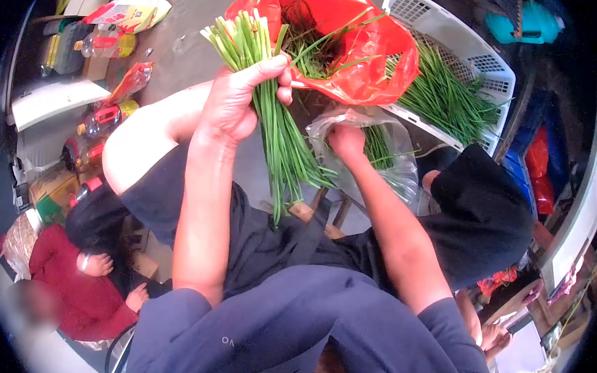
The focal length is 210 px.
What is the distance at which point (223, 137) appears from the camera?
8.54 inches

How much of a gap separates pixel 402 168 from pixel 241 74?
1.557ft

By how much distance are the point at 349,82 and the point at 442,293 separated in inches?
13.85

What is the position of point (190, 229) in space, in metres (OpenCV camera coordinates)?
(-0.135, 0.054, 0.235)

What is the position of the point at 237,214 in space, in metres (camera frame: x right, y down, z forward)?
(-0.094, 0.043, 0.316)

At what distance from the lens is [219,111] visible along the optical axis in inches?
7.58

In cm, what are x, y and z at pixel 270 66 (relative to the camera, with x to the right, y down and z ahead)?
(-2.8, -12.3, 19.0)

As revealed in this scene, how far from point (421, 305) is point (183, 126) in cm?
41.4

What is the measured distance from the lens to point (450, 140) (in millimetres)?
438

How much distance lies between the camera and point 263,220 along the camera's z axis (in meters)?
0.354

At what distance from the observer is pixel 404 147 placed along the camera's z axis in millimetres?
500

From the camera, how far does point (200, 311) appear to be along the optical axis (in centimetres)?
19.3

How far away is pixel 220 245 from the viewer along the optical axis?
0.869 ft

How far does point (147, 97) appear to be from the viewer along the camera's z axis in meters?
0.570

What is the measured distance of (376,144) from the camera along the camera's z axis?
1.767ft
